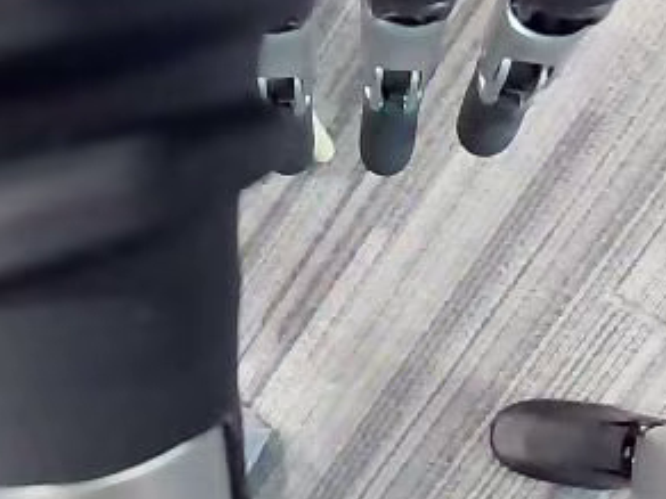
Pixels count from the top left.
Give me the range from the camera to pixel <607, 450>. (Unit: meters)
About 0.529 meters from the camera.
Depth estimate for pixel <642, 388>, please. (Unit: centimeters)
About 57.4 centimeters.
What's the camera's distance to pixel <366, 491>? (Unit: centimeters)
Somewhere near 61.1 centimeters.
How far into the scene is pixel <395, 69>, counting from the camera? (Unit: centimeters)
Pixel <395, 69> sits about 17.0 centimeters away.
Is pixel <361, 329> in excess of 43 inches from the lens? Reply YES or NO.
NO.
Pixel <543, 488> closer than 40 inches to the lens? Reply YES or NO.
YES.
